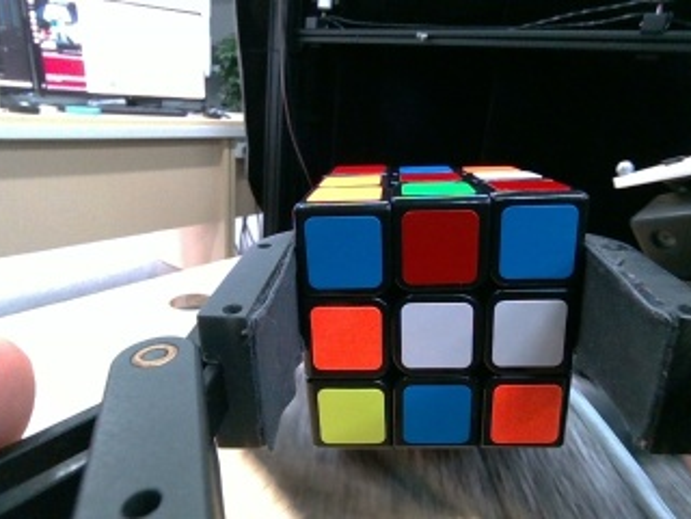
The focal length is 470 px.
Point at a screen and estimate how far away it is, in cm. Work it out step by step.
Location: (115, 50)
Opposite edges: (35, 49), (208, 49)
Span in pixels = 208 − 35 = 173 px
Actual span ≈ 66.2 cm
Distance from the camera = focal length × actual span / span in pixels = 470 × 66.2 / 173 = 179.8 cm
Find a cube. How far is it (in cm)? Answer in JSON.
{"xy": [435, 310], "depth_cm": 9.8}
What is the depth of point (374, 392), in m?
0.105
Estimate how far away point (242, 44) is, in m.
1.539
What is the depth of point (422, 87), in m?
1.379
